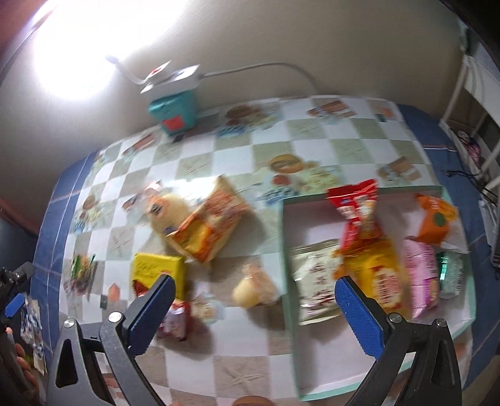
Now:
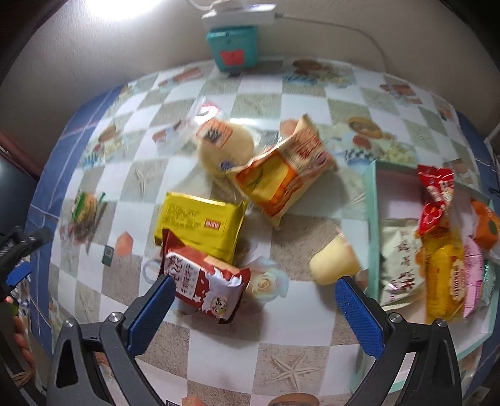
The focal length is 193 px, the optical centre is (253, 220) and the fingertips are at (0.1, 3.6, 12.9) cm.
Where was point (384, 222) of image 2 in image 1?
[295, 251]
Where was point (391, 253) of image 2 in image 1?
[303, 276]
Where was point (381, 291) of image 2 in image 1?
[298, 308]
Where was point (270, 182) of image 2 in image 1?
[196, 239]
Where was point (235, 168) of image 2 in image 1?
[172, 232]
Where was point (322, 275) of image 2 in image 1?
[240, 302]
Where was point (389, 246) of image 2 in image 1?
[301, 271]
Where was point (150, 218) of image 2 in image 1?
[129, 272]
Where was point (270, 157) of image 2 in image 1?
[192, 221]
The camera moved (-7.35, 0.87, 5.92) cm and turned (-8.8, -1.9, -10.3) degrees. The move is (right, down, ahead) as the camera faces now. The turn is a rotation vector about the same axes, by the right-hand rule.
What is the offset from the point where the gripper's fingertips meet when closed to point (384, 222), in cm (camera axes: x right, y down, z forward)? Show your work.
Match in image 1: (295, 251)
Lens distortion: too large to triangulate
Depth ≈ 15.3 cm
Right of the camera ≈ 12.4 cm
Down from the camera ≈ 0.2 cm
From the fingertips = (right, down, depth) - fingertips = (12.4, 0.2, 15.3) - (0.1, 3.6, 12.9) = (12.3, -3.4, 2.4) cm
Would the fingertips close on that exact spot? no
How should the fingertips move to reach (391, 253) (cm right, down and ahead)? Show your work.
Match in image 1: (303, 276)
Lens distortion: too large to triangulate
Depth ≈ 14.0 cm
Right of the camera ≈ 12.5 cm
Down from the camera ≈ 3.0 cm
From the fingertips = (right, down, depth) - fingertips = (12.5, 3.0, 14.0) - (0.1, 3.6, 12.9) = (12.4, -0.6, 1.1) cm
Would the fingertips close on that exact spot? no
